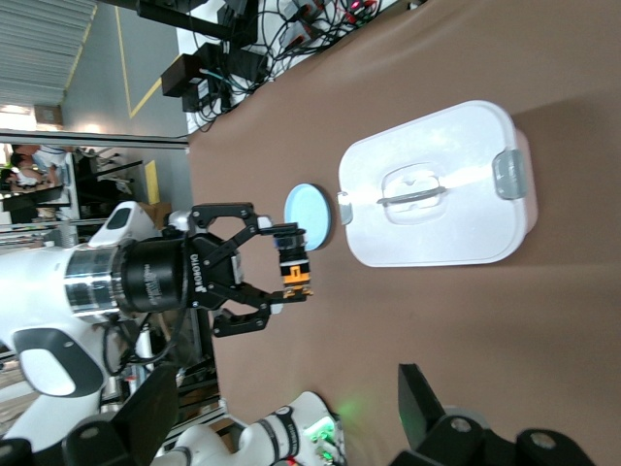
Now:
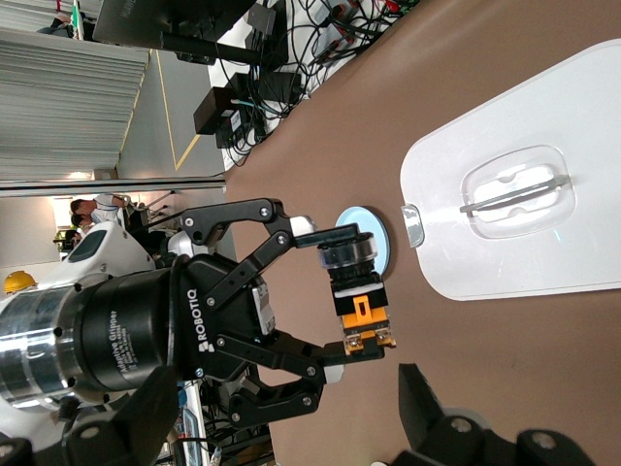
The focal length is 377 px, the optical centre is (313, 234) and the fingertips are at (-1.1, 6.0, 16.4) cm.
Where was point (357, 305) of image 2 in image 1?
[292, 271]
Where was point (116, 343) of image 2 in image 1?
[149, 283]
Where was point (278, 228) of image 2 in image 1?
[251, 223]
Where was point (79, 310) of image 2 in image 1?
[123, 261]
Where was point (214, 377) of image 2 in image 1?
[204, 306]
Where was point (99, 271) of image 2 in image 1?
[128, 236]
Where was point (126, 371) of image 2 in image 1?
[154, 300]
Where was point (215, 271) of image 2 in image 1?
[210, 244]
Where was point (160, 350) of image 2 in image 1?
[176, 289]
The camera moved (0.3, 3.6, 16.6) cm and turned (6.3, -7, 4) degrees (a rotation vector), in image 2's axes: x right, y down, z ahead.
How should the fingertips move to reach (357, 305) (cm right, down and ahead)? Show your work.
In image 1: (292, 271)
Lens distortion: small, but the parallax is too slight for a reliable depth
Estimated depth ≈ 21.4 cm
Right of the camera = (x − centre x) × depth ÷ focal length = (357 − 313) × 21.4 ÷ 377 = 2.5 cm
Down from the camera = (y − centre y) × depth ÷ focal length = (305 − 234) × 21.4 ÷ 377 = 4.0 cm
Offset = (right, down, depth) − fingertips = (2.5, 4.0, 21.4) − (-1.1, 6.0, 16.4) = (3.6, -2.0, 5.0) cm
Between the fingers? no
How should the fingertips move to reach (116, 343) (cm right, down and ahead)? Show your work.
In image 1: (149, 283)
Lens distortion: small
With the camera's turn undone = (149, 283) rotated by (-6.3, 7, -4) degrees = (203, 332)
Parallax in x = 203 − 116 = 87 px
Pixels from centre = 203 − 313 = -110 px
Depth = (focal length × move right − pixels from centre × move ahead) ÷ parallax = (377 × 0.3 − (-110) × 16.6) ÷ 87 = (113.1 − (-1826)) ÷ 87 = 1939.1 ÷ 87 = 22.3 cm
Right of the camera = (x − centre x) × depth ÷ focal length = (116 − 313) × 22.3 ÷ 377 = -11.7 cm
Down from the camera = (y − centre y) × depth ÷ focal length = (343 − 234) × 22.3 ÷ 377 = 6.4 cm
Offset = (right, down, depth) − fingertips = (-11.7, 6.4, 22.3) − (-1.1, 6.0, 16.4) = (-10.6, 0.4, 5.9) cm
Between the fingers? no
